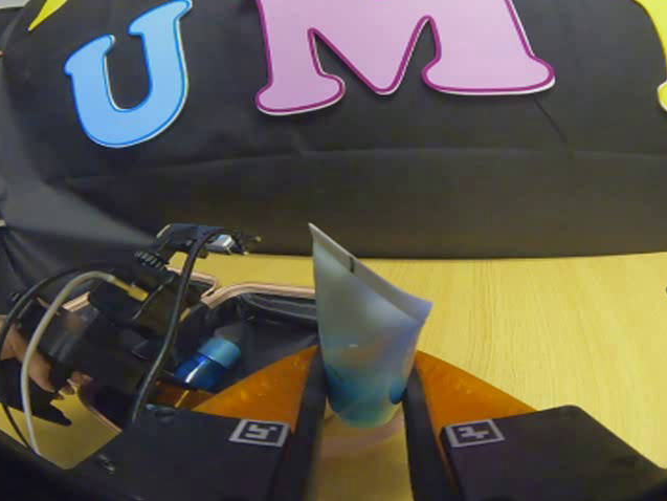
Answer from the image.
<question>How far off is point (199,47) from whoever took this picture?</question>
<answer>0.390 m</answer>
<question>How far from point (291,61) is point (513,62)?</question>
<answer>0.280 m</answer>
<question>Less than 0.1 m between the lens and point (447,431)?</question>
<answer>yes</answer>
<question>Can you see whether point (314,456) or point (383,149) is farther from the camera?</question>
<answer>point (383,149)</answer>
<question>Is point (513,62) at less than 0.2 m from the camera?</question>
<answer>no</answer>
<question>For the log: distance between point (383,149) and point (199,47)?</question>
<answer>0.340 m</answer>
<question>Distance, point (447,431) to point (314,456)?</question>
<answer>0.035 m</answer>
